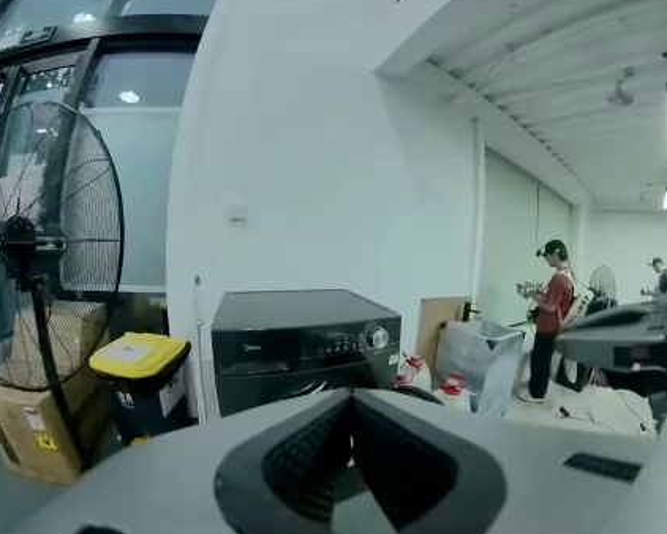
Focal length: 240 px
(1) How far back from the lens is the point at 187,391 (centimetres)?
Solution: 115.4 centimetres or so.
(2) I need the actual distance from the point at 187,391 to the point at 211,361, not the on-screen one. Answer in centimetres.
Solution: Close to 33.1 centimetres.
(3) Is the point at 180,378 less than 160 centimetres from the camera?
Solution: Yes
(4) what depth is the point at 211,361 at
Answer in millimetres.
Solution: About 1079 millimetres from the camera.
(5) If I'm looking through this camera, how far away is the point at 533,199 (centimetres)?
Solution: About 268.5 centimetres.
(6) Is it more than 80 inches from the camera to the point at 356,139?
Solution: No
